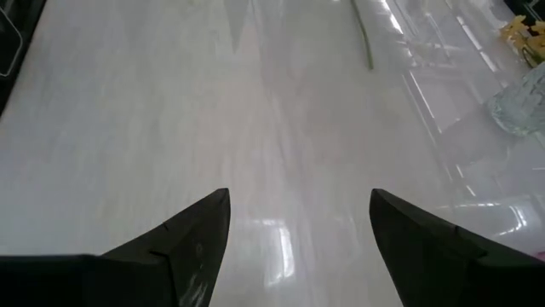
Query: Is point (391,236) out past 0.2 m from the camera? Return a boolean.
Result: False
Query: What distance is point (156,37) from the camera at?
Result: About 0.257 m.
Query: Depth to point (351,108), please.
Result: Around 0.285 m.
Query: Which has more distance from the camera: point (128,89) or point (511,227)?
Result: Point (511,227) is the farther one.
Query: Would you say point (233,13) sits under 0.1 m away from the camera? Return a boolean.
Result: False
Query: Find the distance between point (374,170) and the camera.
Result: Roughly 0.254 m.
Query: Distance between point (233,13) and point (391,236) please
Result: approx 0.299 m
